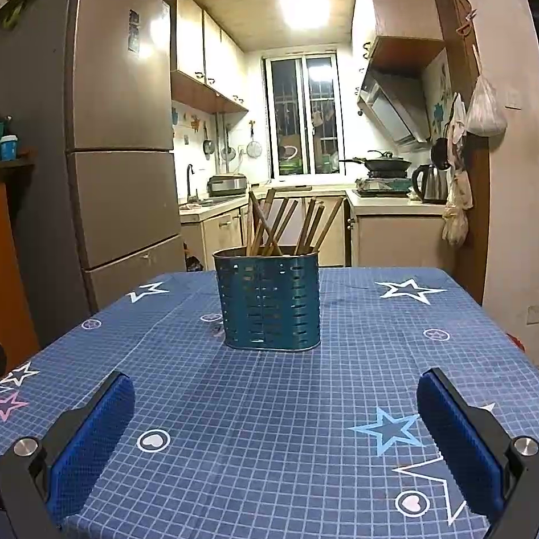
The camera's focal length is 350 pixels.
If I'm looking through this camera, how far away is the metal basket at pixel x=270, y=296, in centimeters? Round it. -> 48 centimeters
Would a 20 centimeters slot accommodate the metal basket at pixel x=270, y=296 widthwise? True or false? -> true
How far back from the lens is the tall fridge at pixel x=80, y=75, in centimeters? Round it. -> 79 centimeters
